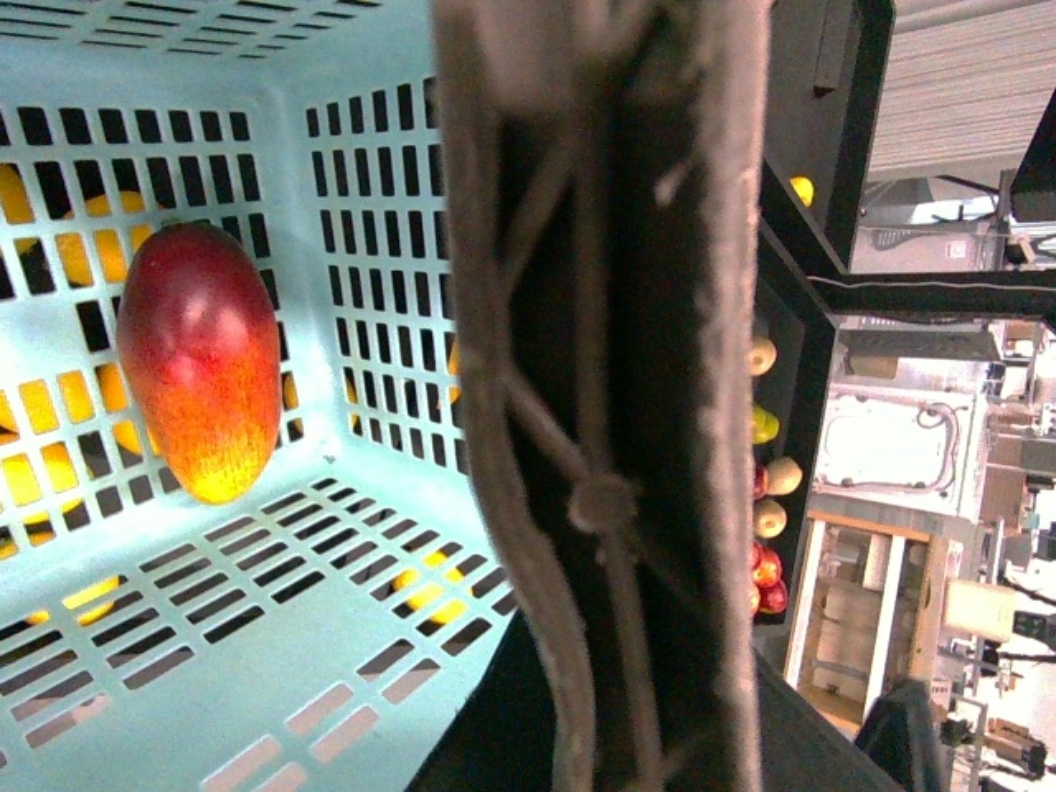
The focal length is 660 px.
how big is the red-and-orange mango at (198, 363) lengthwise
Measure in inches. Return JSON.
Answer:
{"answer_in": 4.6}
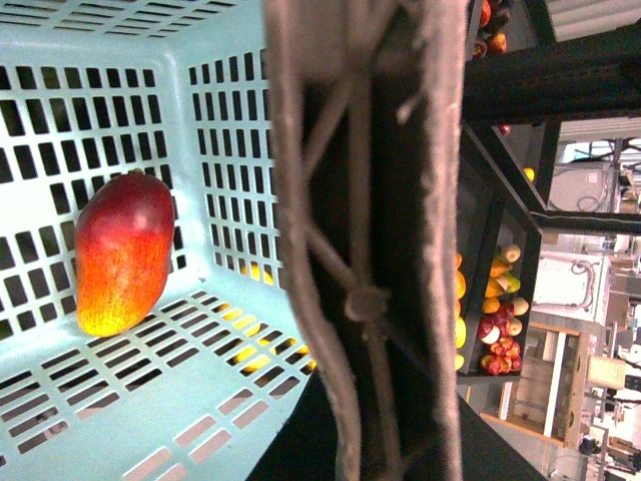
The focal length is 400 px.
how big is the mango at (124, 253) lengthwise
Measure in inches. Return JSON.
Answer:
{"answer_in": 4.3}
